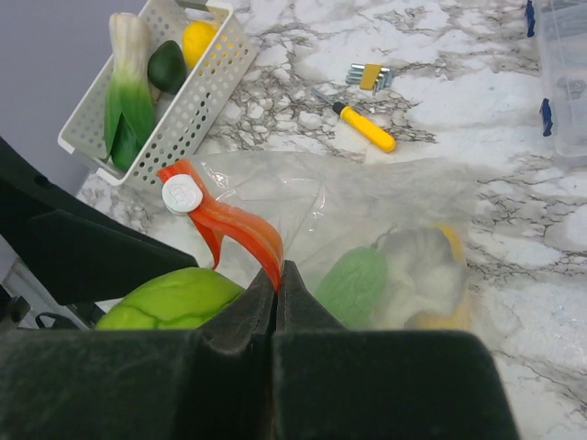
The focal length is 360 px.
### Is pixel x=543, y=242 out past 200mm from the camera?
Yes.

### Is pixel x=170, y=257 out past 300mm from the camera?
No.

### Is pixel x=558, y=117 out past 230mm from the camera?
Yes.

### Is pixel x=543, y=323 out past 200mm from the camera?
Yes.

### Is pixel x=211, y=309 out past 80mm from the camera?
Yes.

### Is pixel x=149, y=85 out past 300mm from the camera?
Yes.

